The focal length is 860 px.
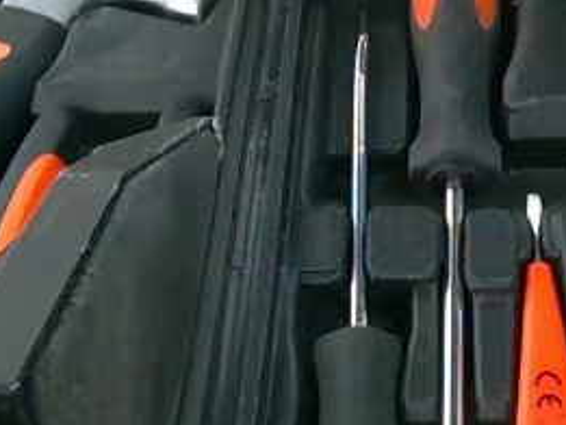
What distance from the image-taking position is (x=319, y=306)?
0.680 ft

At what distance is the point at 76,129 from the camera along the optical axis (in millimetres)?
247

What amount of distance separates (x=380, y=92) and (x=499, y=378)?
0.282ft

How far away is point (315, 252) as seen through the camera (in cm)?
21.0

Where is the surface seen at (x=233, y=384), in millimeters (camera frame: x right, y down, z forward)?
(-10, 36, 191)

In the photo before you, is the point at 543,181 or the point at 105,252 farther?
the point at 543,181

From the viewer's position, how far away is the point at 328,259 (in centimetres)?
20.9

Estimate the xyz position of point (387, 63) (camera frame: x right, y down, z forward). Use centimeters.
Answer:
(2.9, -4.2, 24.0)

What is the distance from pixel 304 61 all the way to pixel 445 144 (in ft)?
0.160

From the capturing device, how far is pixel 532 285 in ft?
0.641

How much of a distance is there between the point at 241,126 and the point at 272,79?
17mm

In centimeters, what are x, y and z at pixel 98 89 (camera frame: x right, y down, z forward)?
(-5.0, -3.5, 24.9)

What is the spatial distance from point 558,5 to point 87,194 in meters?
0.185

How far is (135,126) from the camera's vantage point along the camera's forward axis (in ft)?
0.817

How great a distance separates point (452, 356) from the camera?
192 mm

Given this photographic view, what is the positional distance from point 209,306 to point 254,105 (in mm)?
57

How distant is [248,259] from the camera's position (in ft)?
0.673

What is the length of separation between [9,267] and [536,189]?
0.169 metres

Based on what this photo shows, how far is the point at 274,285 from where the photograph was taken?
0.202 metres

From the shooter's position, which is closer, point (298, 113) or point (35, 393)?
point (35, 393)

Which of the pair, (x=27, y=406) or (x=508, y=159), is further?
(x=508, y=159)
